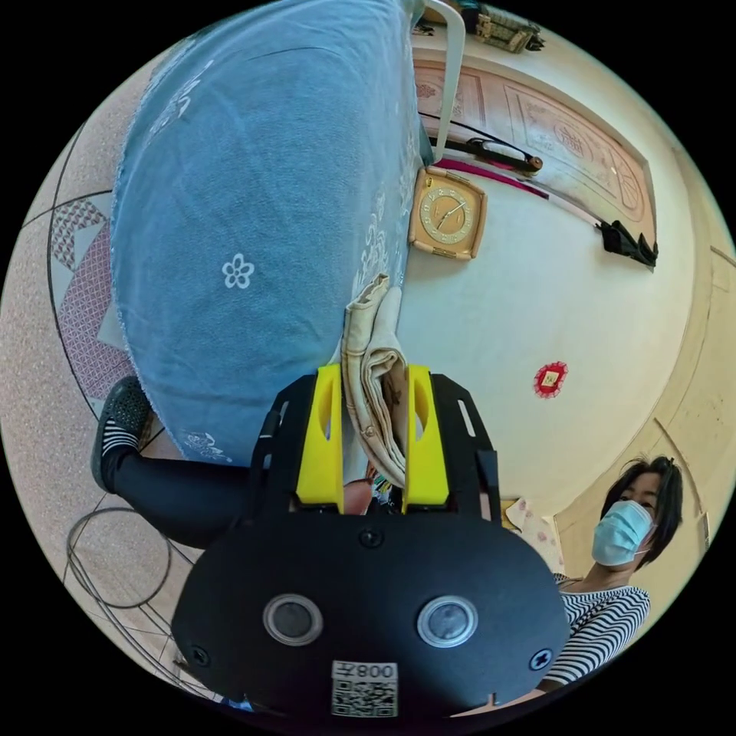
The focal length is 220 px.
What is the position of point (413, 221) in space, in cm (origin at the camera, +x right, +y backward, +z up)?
(24.3, -107.4, 91.2)

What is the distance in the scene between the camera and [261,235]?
14.4 centimetres

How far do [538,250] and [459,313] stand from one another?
0.81 meters

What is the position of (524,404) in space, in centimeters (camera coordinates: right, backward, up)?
(145.0, -174.5, -26.7)

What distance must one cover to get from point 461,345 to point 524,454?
5.400ft

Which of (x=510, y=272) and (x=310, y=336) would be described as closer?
(x=310, y=336)

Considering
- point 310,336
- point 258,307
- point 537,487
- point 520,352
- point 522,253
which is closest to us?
point 258,307

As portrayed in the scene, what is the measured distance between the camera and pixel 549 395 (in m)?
1.64

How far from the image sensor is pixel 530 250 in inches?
45.09

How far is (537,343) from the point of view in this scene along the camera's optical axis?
1.46 metres

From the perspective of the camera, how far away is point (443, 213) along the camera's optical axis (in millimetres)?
1089

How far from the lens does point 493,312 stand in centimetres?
143.3

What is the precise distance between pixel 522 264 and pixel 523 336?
1.861 ft

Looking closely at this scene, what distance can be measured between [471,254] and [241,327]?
1.51 meters

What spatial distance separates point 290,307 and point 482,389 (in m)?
1.90

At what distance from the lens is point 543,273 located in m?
1.19

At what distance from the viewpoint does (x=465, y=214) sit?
1.09 metres

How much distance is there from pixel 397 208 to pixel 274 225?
0.62 m

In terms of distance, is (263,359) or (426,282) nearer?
(263,359)

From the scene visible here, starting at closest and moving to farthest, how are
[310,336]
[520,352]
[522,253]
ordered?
1. [310,336]
2. [522,253]
3. [520,352]

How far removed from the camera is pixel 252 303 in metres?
0.18

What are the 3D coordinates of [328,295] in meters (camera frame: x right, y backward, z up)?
(-0.048, -0.221, 0.087)

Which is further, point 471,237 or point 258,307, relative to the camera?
point 471,237
